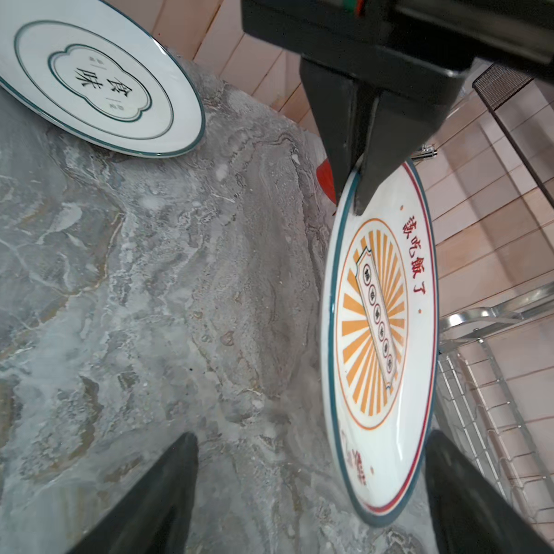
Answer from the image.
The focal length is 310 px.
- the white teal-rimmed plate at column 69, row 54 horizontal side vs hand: left
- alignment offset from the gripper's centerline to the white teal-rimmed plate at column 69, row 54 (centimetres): 23 left and 13 up
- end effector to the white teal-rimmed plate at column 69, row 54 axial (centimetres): 30
